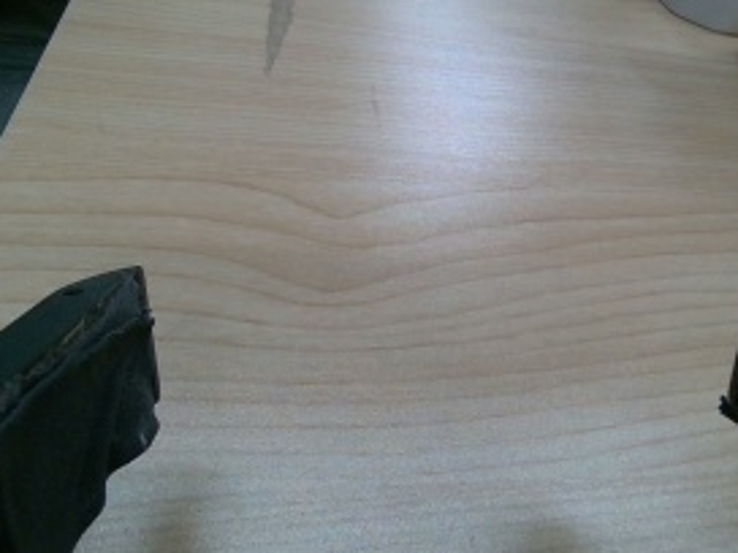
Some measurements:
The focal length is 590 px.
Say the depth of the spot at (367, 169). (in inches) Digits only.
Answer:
7.1
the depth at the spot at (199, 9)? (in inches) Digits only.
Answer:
9.0
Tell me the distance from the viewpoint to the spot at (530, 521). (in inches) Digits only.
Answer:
4.7
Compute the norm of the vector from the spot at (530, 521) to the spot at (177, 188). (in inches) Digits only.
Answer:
4.8
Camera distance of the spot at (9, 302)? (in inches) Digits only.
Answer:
5.3
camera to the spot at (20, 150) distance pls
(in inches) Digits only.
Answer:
6.6
